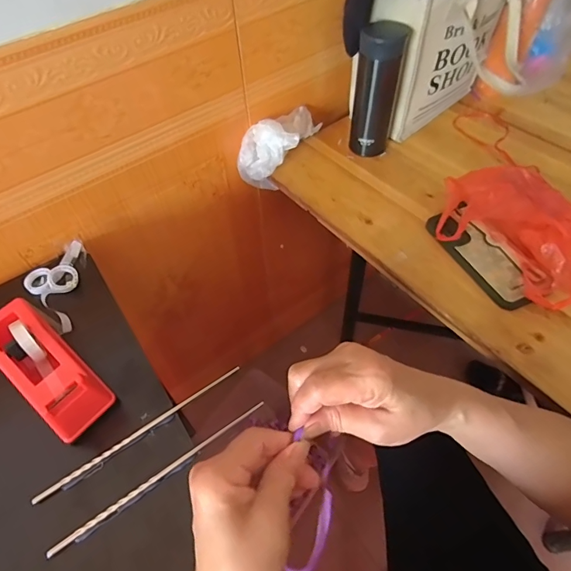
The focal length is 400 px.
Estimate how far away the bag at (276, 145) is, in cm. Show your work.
Endpoints: (304, 106), (247, 184)
True size ≈ 16.8 cm
Size in the image = √((304 − 247)² + (184 − 106)²) = 97 px
Depth = focal length × true size ÷ size in the image = 400 × 16.8 ÷ 97 = 69.3 cm
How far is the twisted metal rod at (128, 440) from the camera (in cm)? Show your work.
Endpoints: (32, 504), (238, 371)
True size ≈ 25.0 cm
Size in the image = √((238 − 32)² + (504 − 371)²) = 245 px
Depth = focal length × true size ÷ size in the image = 400 × 25.0 ÷ 245 = 40.8 cm
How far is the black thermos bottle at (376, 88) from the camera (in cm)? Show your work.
Endpoints: (388, 20), (359, 156)
True size ≈ 21.8 cm
Size in the image = √((388 − 359)² + (156 − 20)²) = 139 px
Depth = focal length × true size ÷ size in the image = 400 × 21.8 ÷ 139 = 62.7 cm
